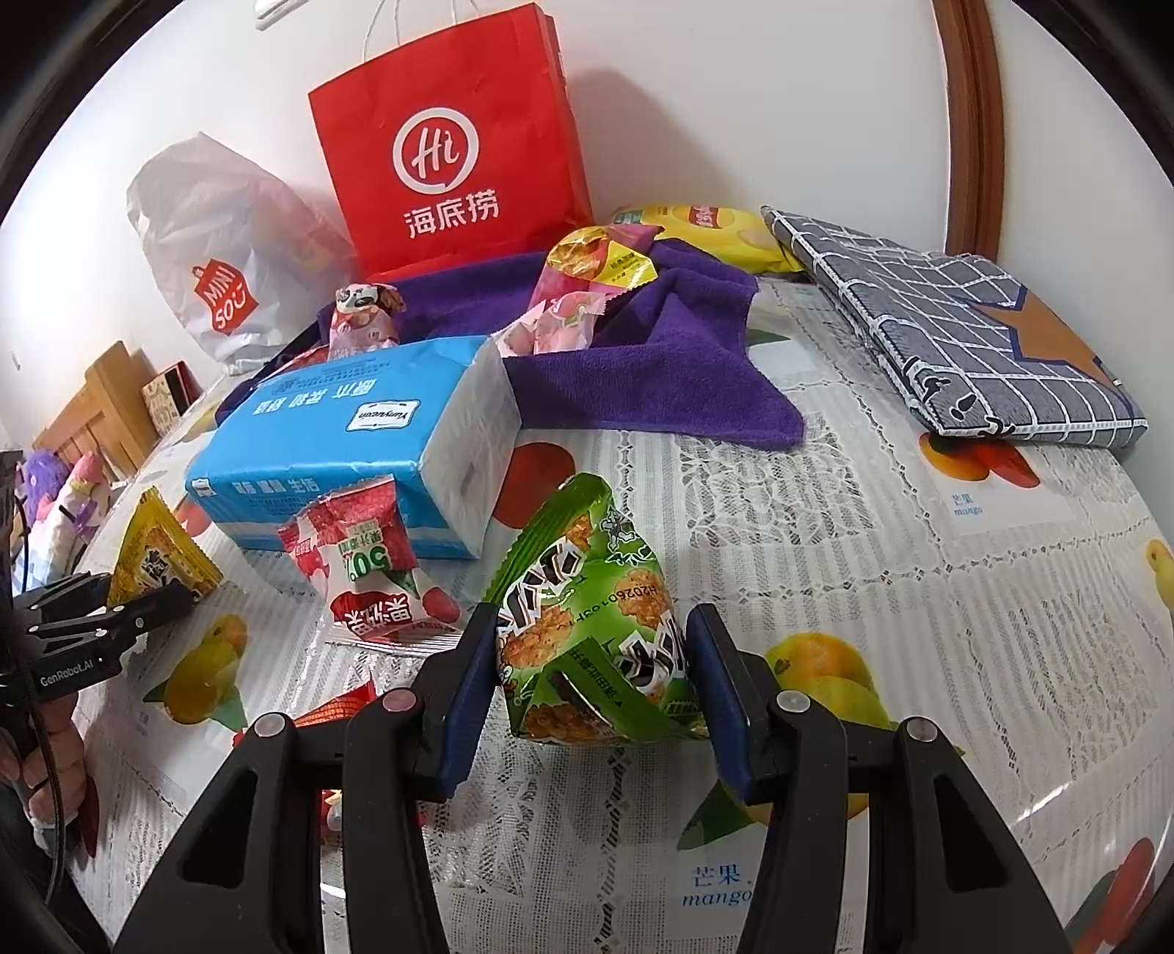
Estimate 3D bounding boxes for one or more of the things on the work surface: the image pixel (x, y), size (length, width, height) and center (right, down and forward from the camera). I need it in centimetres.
1. red candy packet: [352, 544], [6.7, 3.4, 5.1], [-7.8, 3.4, 13.5] cm

